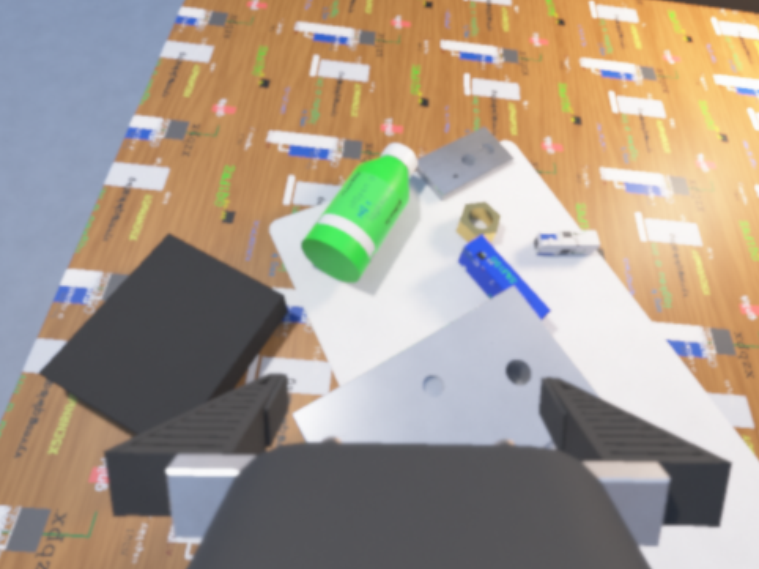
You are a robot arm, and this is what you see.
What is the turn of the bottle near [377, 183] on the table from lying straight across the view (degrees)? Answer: 62 deg.
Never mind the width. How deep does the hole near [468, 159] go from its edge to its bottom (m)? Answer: 0.006 metres.
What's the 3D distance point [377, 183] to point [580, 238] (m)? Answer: 0.175 metres.
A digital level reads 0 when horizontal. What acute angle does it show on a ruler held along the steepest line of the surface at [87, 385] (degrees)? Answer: 0 deg.
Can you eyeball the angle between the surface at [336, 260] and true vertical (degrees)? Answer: 0 deg.
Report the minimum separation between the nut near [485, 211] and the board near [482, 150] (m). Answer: 0.020 metres.
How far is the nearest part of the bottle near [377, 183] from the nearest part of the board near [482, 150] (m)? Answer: 0.014 metres.
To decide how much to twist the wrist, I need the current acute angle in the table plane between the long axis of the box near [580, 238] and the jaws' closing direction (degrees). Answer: 5 deg.
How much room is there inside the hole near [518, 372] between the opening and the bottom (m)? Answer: 0.024 metres.
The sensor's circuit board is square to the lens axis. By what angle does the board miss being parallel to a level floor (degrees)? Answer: 26 deg.
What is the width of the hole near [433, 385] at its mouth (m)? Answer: 0.014 metres.
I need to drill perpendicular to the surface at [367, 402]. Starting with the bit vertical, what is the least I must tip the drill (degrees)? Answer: 0 deg.
